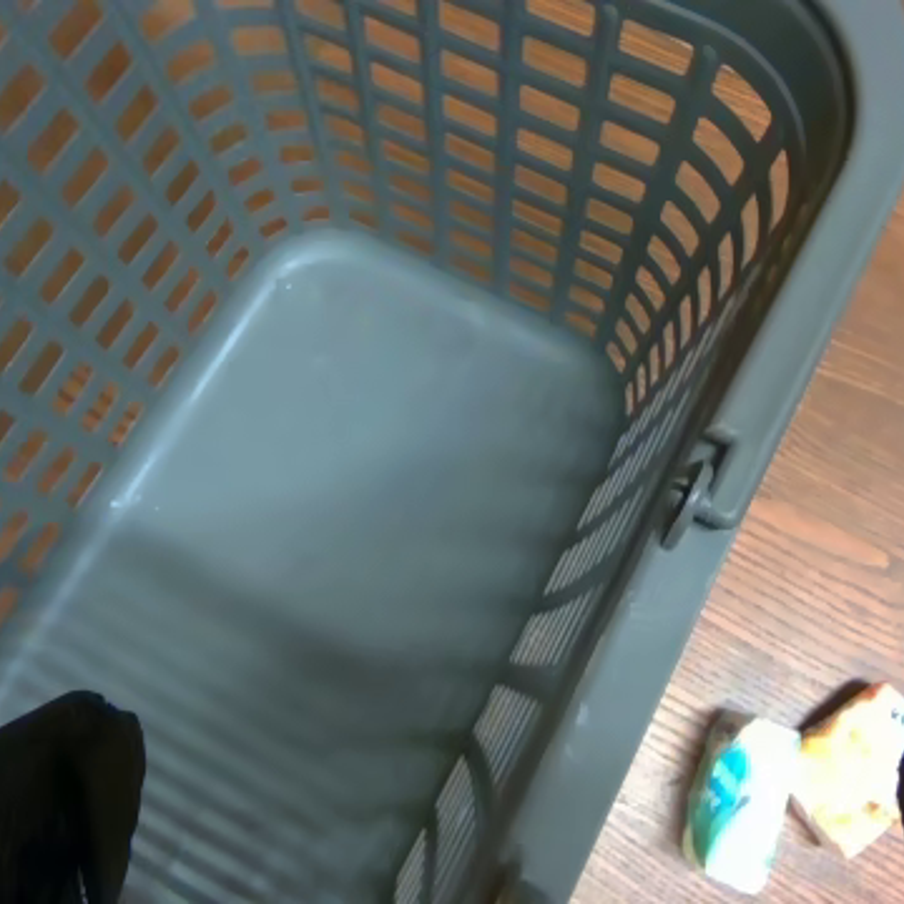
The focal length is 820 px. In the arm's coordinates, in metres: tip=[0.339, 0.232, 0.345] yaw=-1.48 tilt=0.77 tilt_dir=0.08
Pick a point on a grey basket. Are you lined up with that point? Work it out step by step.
Grey basket: pixel (272, 315)
Where the gripper would land if lowered straight down: (498, 722)
Error right in the image ~ -0.139 m
Error up in the image ~ 0.230 m
Image right, in the arm's axes = (cos(yaw), sin(yaw)) = (cos(-1.48), sin(-1.48)) = (0.091, -0.996)
Image up, in the arm's axes = (-sin(yaw), cos(yaw)) = (0.996, 0.091)
Move = error right * image right + error up * image up = -0.139 * (0.091, -0.996) + 0.230 * (0.996, 0.091) = (0.216, 0.159) m
Goal = tip + move = (0.339, 0.232) + (0.216, 0.159) = (0.555, 0.391) m
Length of the move = sqrt(0.216**2 + 0.159**2) = 0.268 m
Lined up (within 0.02 m)? 0.268 >= 0.02, so no
